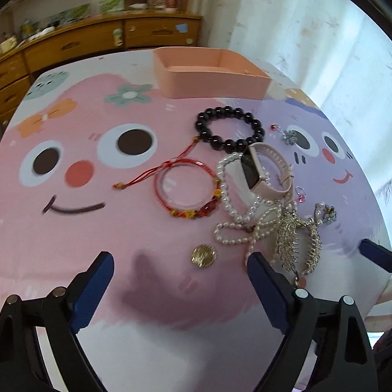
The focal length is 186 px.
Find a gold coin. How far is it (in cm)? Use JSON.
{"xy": [204, 256], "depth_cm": 14.8}
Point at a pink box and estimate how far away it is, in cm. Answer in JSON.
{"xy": [209, 76], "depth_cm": 20.9}
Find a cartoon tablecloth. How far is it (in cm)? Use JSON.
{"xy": [59, 235], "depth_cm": 14.3}
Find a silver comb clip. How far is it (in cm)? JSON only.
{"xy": [295, 238], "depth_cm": 16.1}
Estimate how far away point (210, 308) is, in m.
0.13
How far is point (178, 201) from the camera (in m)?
0.17
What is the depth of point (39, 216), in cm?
14.7
